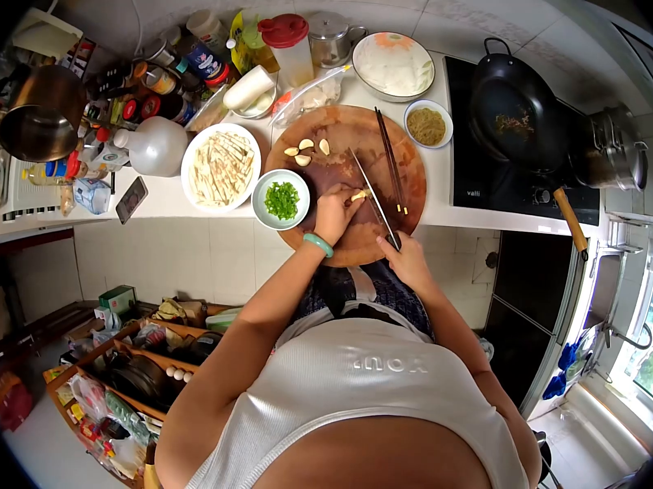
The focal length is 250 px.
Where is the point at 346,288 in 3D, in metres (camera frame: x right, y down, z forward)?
(0.037, 0.082, 0.465)

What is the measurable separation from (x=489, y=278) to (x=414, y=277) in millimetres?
1457

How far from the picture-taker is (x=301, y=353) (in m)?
0.253

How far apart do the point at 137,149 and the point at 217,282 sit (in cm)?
118.7

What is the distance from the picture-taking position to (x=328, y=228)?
0.472m

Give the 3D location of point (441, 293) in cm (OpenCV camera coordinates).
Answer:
(19.7, 8.6, 39.6)

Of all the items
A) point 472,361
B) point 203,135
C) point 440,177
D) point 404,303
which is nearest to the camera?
point 472,361

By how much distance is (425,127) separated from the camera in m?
0.526

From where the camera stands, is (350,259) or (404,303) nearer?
(404,303)

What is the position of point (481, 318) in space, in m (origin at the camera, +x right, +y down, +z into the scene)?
(1.115, 0.540, 1.503)

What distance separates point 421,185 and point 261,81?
17.21 inches

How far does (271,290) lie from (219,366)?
0.547ft

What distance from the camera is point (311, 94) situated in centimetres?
50.4

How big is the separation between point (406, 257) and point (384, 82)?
440 millimetres

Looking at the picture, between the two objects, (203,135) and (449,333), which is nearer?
(449,333)

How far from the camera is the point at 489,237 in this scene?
146.7 cm

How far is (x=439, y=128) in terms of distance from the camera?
0.524 metres

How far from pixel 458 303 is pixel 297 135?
1524mm

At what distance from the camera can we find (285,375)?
22.5cm

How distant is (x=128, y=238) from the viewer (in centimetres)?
146.6

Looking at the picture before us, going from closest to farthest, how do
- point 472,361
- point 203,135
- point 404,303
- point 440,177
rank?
point 472,361 < point 404,303 < point 203,135 < point 440,177

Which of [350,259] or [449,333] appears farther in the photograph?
[350,259]

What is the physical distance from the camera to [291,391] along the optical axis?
0.207 m
